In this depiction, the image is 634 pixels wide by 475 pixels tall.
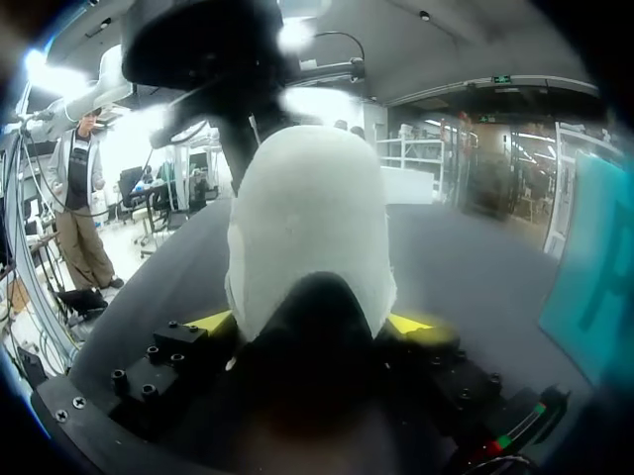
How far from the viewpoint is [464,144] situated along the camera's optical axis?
2.525 m

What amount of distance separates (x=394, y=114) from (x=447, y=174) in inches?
99.72

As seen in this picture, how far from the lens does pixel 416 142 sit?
338.8cm

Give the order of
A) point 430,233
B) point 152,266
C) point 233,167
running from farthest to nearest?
point 430,233 > point 152,266 > point 233,167

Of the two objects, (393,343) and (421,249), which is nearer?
(393,343)

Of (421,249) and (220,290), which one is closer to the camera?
(220,290)

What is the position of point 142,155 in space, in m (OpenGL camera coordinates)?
(-3.460, 1.735, -2.995)

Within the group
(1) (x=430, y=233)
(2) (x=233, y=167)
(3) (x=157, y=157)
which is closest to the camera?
(2) (x=233, y=167)

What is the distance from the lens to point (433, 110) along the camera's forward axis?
335.5 centimetres

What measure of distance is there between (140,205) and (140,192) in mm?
950

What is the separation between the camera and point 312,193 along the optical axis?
2.91 inches

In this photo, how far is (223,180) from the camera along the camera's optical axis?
11.933ft

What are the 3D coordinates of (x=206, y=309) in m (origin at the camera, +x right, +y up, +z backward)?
(-0.085, -0.056, -0.149)

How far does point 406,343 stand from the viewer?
0.237 feet

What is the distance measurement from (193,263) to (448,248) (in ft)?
1.117

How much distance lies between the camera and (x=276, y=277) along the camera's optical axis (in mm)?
76

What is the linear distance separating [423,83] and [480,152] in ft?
5.861

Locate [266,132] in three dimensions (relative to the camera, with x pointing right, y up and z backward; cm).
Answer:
(-2.8, 6.8, -11.8)

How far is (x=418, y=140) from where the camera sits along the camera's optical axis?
3.314 meters

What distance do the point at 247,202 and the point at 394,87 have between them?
531.2 cm

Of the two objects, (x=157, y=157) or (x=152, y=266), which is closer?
(x=152, y=266)

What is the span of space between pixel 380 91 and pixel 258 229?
5.625 meters

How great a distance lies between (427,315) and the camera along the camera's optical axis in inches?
5.43
